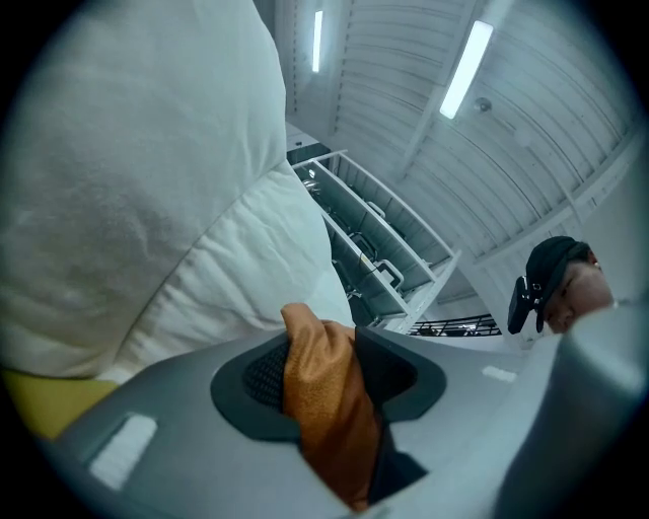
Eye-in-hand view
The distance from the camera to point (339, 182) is 158.1 centimetres.
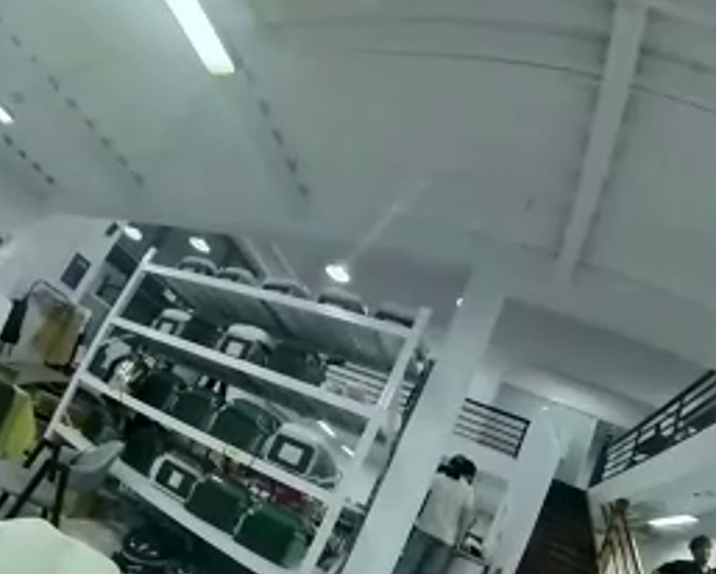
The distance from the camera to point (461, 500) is 321.7 centimetres.
